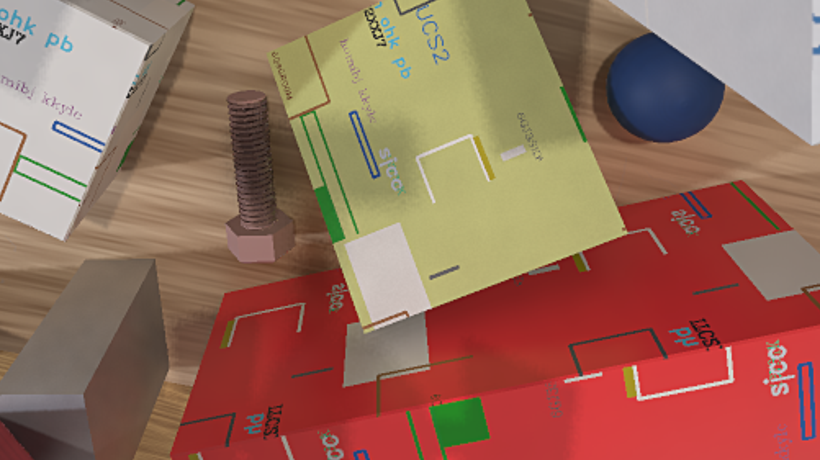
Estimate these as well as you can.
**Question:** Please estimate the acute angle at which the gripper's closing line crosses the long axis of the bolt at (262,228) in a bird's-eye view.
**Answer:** around 87°

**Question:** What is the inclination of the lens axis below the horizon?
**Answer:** around 63°

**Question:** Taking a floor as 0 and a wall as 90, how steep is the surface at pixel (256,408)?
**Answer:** around 90°

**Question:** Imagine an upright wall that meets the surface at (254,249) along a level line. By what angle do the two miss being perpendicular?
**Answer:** around 0°

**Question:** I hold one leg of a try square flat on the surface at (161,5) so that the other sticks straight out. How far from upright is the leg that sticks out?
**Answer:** around 90°

